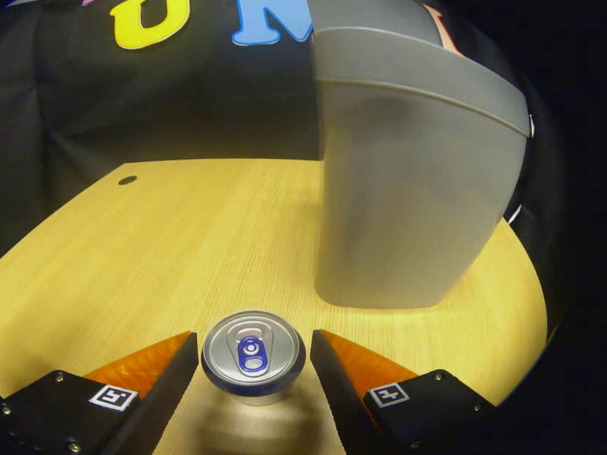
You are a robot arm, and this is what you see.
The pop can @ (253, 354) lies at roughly 0.114 meters from the camera.
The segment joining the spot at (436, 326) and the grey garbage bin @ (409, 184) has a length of 0.206 meters.
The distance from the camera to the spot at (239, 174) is 0.499 meters.
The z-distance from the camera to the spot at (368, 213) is 0.181 meters.
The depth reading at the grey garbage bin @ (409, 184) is 0.160 meters.
